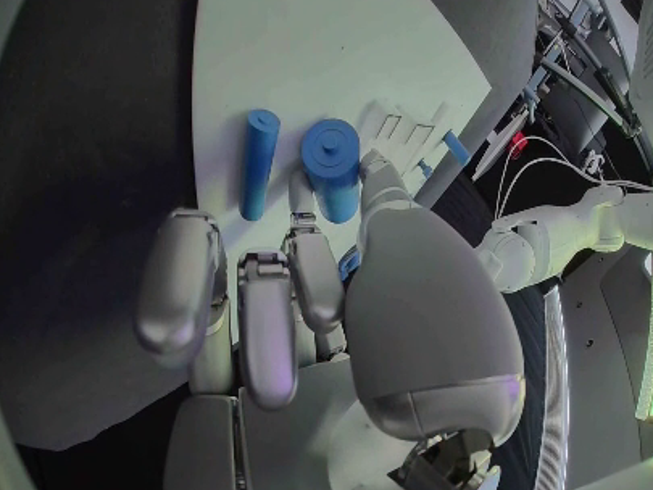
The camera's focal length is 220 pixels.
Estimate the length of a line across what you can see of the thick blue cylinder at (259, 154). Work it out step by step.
Real span ~ 4.9 cm
Edge pixels: (253, 220), (264, 109)
Span in the image = sqrt((264 - 253)**2 + (220 - 109)**2) = 112 px
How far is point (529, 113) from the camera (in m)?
0.926
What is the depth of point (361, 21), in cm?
8.7
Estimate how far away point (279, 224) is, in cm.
16.5
